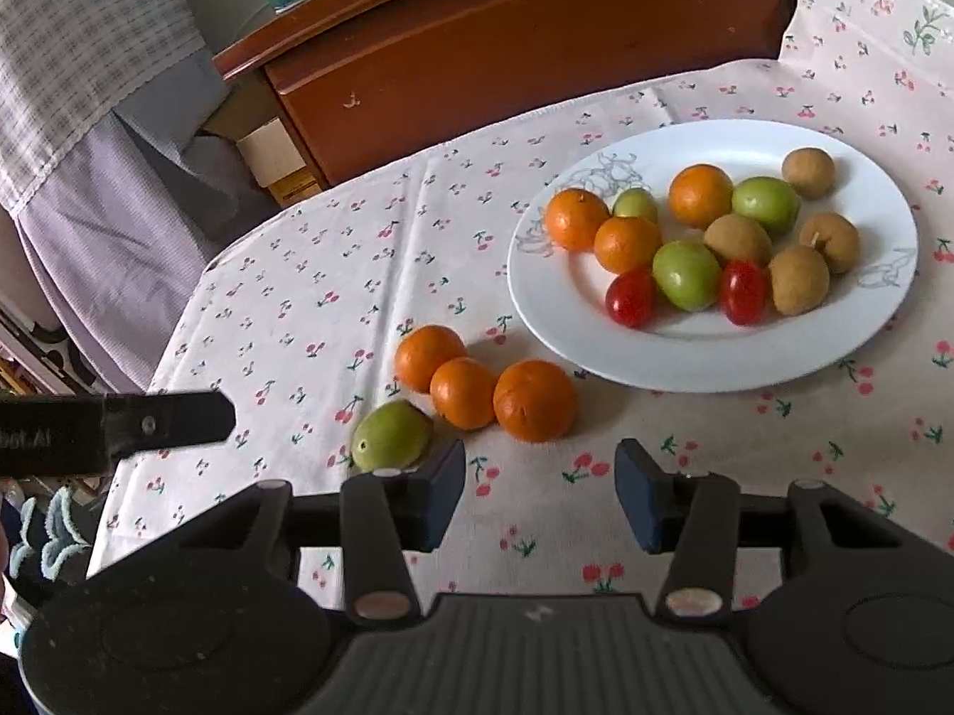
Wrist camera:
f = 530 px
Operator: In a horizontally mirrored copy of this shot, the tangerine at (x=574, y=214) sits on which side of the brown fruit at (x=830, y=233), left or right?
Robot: right
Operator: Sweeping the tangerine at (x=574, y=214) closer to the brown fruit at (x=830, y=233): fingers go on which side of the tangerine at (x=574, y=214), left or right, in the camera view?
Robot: left
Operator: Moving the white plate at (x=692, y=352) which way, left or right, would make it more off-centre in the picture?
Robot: right
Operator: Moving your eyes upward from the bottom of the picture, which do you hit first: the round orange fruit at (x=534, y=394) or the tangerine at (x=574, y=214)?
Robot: the round orange fruit
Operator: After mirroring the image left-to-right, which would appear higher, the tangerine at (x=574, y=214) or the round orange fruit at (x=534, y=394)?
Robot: the tangerine
